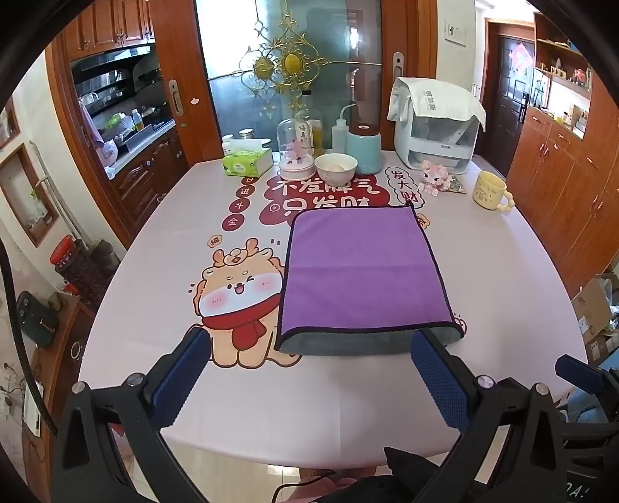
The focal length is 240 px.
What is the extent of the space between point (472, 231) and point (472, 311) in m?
0.236

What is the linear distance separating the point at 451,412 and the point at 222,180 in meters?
0.782

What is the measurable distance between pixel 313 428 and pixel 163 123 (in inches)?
91.24

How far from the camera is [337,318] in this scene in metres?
0.364

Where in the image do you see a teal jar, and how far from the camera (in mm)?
(364, 149), 587 mm

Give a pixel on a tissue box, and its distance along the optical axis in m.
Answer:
(248, 163), 0.645 m

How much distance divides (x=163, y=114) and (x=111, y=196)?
1.068 metres

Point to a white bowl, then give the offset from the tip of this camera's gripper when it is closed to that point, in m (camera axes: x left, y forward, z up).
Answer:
[336, 168], offset (-0.076, 0.477, 0.287)

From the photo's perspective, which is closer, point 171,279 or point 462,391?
point 462,391

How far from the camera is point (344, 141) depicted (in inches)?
27.11

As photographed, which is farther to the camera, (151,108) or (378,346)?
(151,108)

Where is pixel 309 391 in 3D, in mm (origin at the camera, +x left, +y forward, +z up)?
(-2, 297, -179)

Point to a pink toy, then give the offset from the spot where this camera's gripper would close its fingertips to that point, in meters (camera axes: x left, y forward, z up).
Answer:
[435,178], offset (-0.346, 0.420, 0.261)

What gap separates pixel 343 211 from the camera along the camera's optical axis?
0.535m

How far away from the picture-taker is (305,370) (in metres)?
0.317

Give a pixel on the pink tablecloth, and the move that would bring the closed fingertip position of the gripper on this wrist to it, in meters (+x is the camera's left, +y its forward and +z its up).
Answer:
(155,294), offset (0.318, 0.289, -0.033)

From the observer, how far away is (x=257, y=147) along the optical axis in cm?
64.7

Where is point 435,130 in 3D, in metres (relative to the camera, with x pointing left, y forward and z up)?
(-0.378, 0.554, 0.392)

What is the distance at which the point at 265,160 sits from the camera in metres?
0.678

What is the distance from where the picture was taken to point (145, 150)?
128.6cm

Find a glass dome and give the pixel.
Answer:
(296, 149)

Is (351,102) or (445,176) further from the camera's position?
(351,102)

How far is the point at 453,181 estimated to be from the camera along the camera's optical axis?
0.613 m
